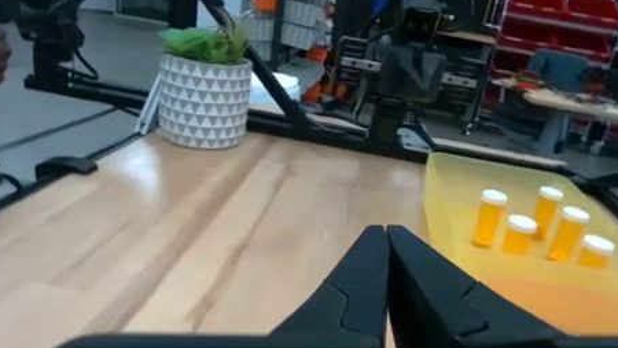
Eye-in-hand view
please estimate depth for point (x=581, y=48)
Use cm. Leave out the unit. 365.7
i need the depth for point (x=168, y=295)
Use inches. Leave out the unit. 14.1
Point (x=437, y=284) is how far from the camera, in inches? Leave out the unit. 2.9
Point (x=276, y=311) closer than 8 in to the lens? No
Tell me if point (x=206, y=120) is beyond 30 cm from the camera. Yes
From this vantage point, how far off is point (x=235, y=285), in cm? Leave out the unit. 37.9
